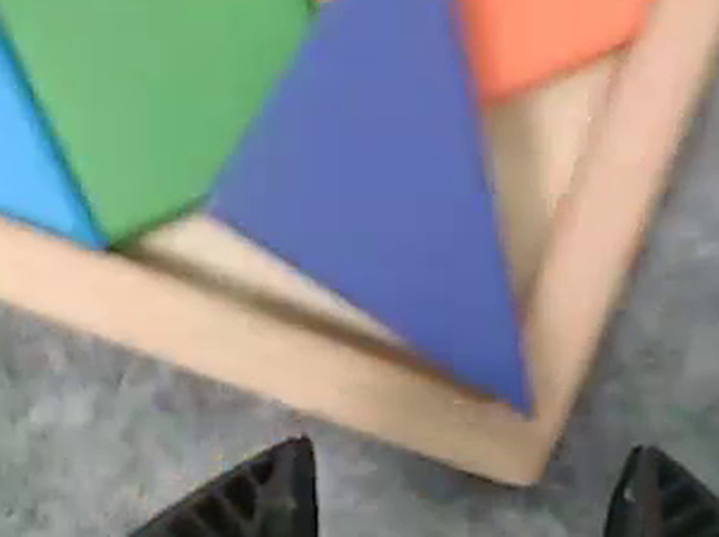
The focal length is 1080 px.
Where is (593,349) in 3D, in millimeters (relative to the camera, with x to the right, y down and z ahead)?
(31, 11, 144)

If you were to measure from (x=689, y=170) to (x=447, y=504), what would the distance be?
0.190ft

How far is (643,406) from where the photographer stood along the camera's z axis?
154 mm

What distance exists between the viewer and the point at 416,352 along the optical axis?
144 mm

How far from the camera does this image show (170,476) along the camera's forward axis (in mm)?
152

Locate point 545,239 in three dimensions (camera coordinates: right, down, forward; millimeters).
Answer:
(25, -4, 147)

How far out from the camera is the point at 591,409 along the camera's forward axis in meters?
0.154

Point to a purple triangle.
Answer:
(366, 168)

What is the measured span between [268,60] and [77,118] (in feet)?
0.082

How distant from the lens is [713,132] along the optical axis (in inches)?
5.92

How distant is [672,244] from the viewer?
15.2cm

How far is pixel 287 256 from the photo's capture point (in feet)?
0.443

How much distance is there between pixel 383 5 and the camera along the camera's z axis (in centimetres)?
13.1

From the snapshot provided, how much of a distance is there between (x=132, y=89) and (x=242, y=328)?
0.111 ft

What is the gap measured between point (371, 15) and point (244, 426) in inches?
2.32
